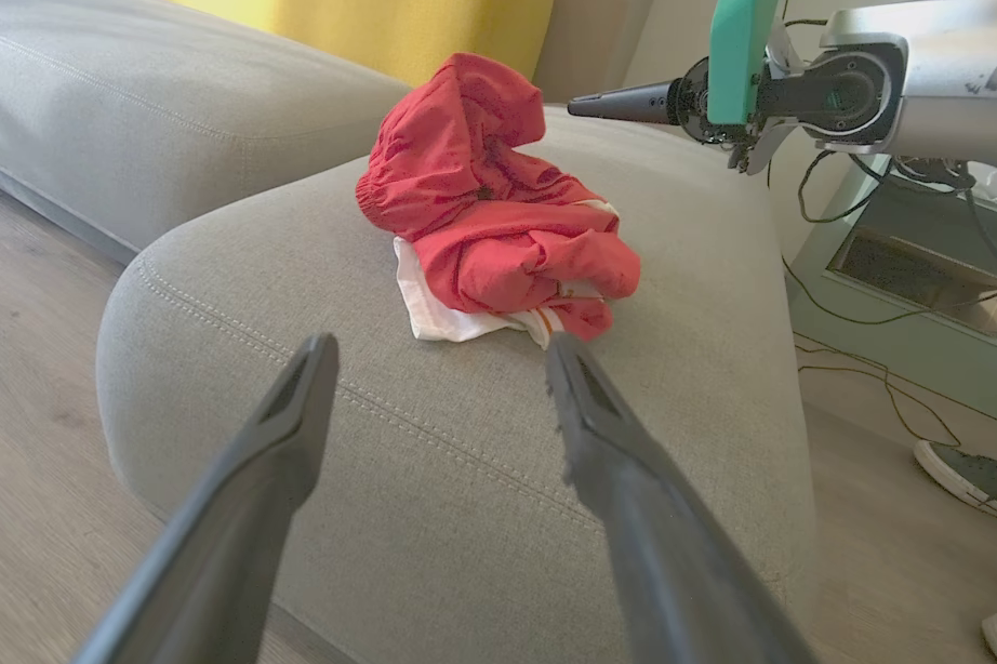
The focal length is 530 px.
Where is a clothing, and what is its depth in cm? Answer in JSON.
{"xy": [490, 214], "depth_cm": 36.7}
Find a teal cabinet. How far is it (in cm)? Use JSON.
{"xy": [957, 269], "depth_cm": 112.0}
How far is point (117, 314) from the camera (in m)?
0.404
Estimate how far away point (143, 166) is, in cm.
69.7
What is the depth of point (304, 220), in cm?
44.9
